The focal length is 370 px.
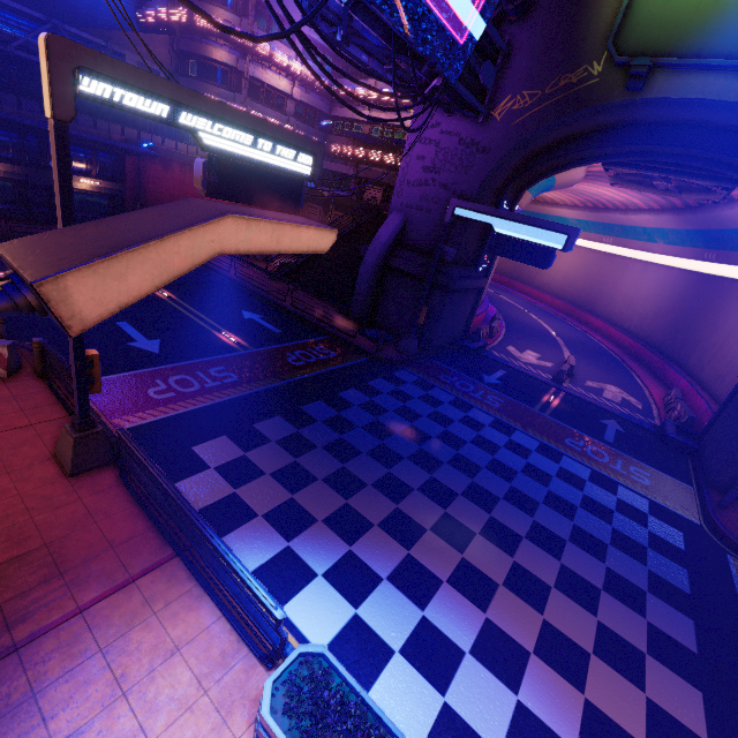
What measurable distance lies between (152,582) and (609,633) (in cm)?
867

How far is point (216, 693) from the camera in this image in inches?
195

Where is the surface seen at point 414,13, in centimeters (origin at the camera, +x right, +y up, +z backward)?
(127, 994, -1031)

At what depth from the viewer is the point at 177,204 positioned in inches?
62.4

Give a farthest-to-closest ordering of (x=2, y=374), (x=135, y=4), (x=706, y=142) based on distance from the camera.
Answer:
1. (x=135, y=4)
2. (x=706, y=142)
3. (x=2, y=374)

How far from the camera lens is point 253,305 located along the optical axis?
19.9 meters

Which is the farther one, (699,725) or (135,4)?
(135,4)

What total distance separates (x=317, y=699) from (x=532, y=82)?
2021 cm

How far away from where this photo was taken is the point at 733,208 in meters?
20.6

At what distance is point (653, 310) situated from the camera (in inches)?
1254

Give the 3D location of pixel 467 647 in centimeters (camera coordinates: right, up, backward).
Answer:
(173, -490, -649)

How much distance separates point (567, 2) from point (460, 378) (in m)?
15.0

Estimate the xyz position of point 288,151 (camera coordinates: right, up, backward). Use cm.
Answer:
(-181, 490, -831)

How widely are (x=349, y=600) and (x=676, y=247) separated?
37.7 m

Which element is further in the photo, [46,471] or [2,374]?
[2,374]

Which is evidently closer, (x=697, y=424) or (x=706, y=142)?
(x=706, y=142)

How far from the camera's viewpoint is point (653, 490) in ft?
42.1

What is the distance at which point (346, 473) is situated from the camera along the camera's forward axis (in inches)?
384

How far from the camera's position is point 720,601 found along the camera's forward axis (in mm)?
8953

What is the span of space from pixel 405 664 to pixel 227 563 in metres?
3.37

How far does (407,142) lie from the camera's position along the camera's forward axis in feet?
61.1

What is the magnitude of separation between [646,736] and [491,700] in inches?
102

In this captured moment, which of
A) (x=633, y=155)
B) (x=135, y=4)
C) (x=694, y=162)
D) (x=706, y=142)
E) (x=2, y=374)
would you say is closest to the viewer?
(x=2, y=374)
